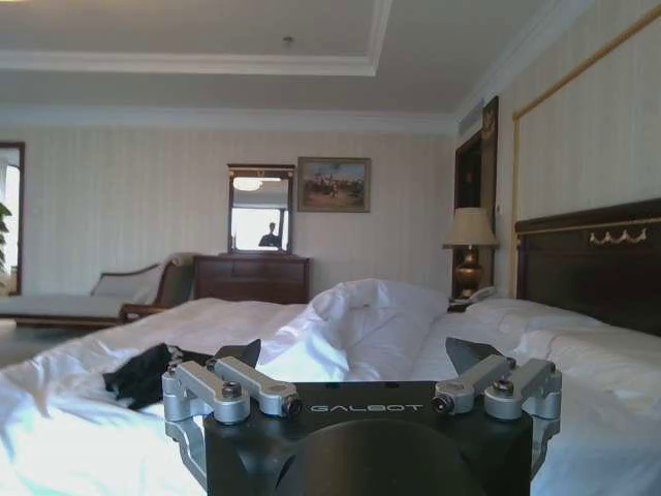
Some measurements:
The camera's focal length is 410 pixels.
distance from the bed at pixel column 394, row 331 to the clothes at pixel column 140, row 374 is roughly 0.7 meters
The bed at pixel column 394, row 331 lies at roughly 1.3 meters from the camera.
As the crow flies, the spot at column 558, row 239 to the spot at column 533, row 318 is 0.6 meters.
In camera coordinates, the spot at column 354, row 229 has a depth of 4.5 meters.
In this image, the depth of the clothes at pixel column 140, row 374 is roughly 1.0 meters.
The camera is separated from the spot at column 287, row 116 by 4.5 meters.
